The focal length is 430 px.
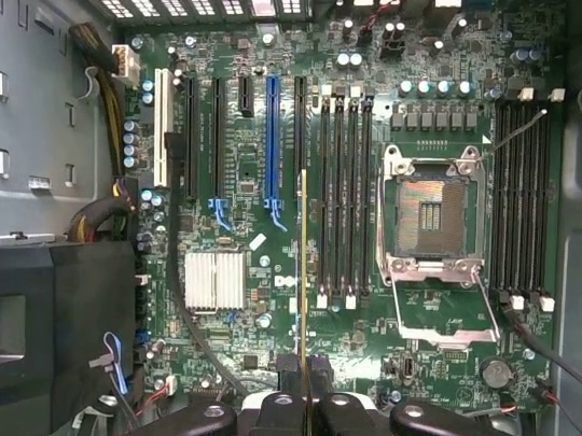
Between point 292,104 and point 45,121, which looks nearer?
point 45,121

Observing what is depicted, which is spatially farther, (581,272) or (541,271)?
(541,271)

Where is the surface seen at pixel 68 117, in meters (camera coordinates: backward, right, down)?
(-0.268, -0.141, -0.063)

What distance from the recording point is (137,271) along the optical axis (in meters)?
0.32

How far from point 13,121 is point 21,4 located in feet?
0.21

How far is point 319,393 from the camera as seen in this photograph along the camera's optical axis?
120 mm

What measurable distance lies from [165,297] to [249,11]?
0.22 m

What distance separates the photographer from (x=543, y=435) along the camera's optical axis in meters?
0.31

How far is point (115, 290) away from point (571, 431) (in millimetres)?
324

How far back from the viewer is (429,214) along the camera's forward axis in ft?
1.02

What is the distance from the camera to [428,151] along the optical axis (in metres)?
0.31

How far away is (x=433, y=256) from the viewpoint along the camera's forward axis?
309mm

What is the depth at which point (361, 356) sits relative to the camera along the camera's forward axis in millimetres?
315

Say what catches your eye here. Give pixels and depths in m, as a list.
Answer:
- motherboard (264, 329): 0.320 m
- silver heatsink (213, 280): 0.315 m

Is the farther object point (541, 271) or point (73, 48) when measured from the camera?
point (541, 271)

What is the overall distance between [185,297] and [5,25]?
0.20m

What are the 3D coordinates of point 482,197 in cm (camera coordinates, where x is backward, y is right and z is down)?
(-30.8, 13.8, -1.5)

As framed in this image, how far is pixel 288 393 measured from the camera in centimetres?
11.1
